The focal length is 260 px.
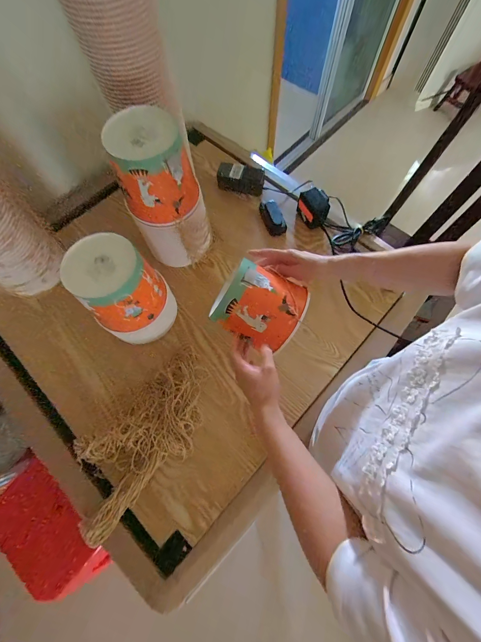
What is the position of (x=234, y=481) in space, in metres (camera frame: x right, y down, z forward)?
(-0.012, 0.319, 0.526)

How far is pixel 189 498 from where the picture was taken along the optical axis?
1.685 ft

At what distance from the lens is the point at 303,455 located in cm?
37.1

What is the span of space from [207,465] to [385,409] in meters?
0.38

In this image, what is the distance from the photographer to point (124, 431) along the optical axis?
51.9 centimetres

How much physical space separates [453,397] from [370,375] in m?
0.14

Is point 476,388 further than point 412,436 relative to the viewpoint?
No

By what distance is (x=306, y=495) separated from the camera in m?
0.35

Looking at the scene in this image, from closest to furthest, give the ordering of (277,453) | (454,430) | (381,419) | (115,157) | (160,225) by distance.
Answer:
(454,430) < (381,419) < (277,453) < (115,157) < (160,225)

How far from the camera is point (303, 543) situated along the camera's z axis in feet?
1.06

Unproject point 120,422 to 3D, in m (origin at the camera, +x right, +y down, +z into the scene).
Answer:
(-0.240, 0.203, 0.530)

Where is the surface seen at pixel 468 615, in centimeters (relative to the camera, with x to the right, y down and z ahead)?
(13.6, 17.5, 15.7)

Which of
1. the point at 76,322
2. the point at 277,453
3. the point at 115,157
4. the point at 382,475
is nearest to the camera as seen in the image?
the point at 382,475

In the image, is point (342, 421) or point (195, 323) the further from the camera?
point (195, 323)

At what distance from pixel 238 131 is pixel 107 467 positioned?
145.6cm

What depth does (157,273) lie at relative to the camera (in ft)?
1.90

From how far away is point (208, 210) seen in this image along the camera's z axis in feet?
2.34

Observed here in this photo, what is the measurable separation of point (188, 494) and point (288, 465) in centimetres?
26.2

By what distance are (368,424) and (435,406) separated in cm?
9.4

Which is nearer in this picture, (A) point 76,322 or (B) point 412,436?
(B) point 412,436

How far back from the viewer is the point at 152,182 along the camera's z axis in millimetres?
462

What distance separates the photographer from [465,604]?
162 mm

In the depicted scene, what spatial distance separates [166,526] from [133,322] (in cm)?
39.0
